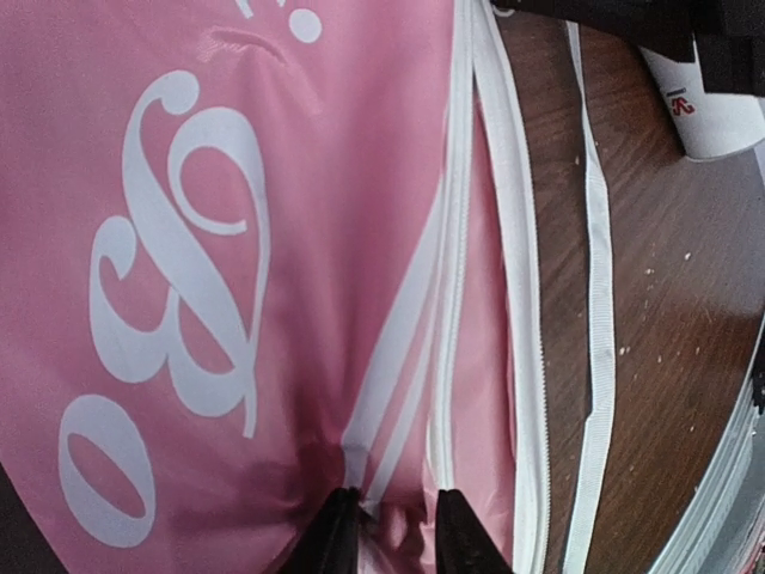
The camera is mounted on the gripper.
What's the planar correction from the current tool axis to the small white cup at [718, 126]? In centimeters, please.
right by 19.6 cm, up by 11.1 cm
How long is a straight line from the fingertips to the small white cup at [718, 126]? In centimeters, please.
approximately 26.5 cm
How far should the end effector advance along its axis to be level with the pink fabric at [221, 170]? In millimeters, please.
approximately 31 mm
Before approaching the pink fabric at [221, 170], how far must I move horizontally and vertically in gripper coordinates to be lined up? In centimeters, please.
left by 4.3 cm, up by 7.9 cm
